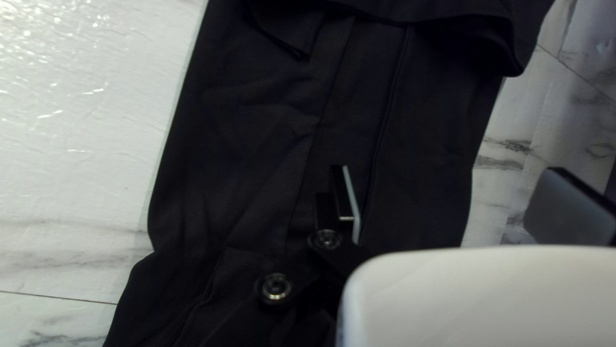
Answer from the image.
Query: Give the depth of the shirt @ <257, 128> relative to the camera.
Result: About 0.227 metres
Query: Estimate the distance from the camera to point <568, 205>.
Result: About 0.126 metres
Query: Which one's further back, point <363, 276> or point <333, 56>?
Result: Point <333, 56>
Query: Point <307, 281> and point <553, 22>: which of them is farther from the lens?
Result: Point <553, 22>
Query: what is distance of point <192, 218> to the camera
Result: About 0.214 metres
Query: What's the range from the camera to point <114, 45>?
Result: About 0.194 metres
Query: What's the distance between the shirt @ <257, 128> and point <307, 281>?
Result: About 0.146 metres
